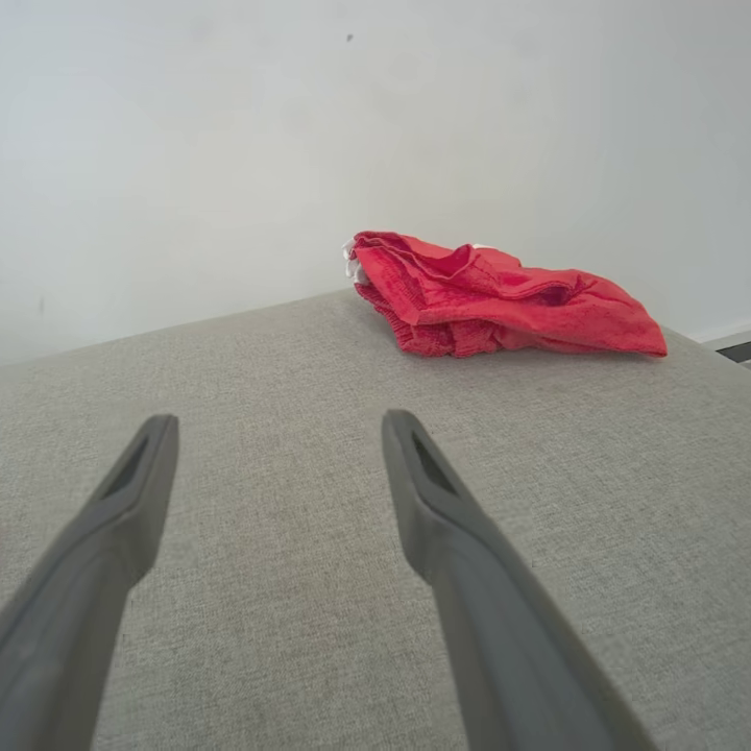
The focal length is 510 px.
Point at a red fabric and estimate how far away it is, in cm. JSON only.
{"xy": [467, 306], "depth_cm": 28.3}
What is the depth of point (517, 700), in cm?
5.8
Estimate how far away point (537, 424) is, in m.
0.261
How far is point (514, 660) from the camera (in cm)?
6.2
